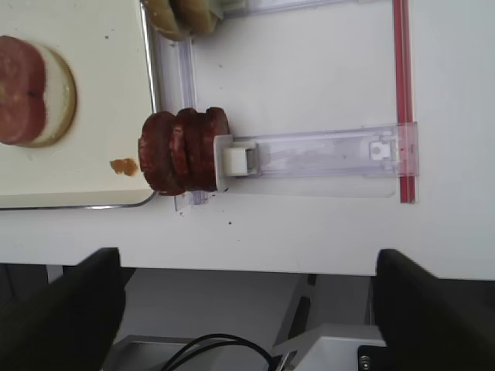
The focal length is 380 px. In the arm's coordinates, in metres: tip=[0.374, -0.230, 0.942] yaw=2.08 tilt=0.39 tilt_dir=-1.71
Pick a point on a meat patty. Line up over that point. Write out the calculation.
Meat patty: pixel (23, 75)
Spot straight below the gripper: (321, 183)
Gap right in the picture ≈ -0.242 m
Gap up in the picture ≈ 0.083 m
Picture right, in the arm's axes = (cos(yaw), sin(yaw)) = (cos(2.08), sin(2.08)) = (-0.487, 0.873)
Picture up, in the arm's axes = (-sin(yaw), cos(yaw)) = (-0.873, -0.487)
Move = gap right × picture right + gap up × picture up = -0.242 × (-0.487, 0.873) + 0.083 × (-0.873, -0.487) = (0.045, -0.252) m
New position = tip + move = (0.374, -0.230) + (0.045, -0.252) = (0.419, -0.482) m
Length of the move = √(0.045² + (-0.252)²) = 0.256 m
Lined up already (within 0.02 m)? 0.256 ≥ 0.02, so no
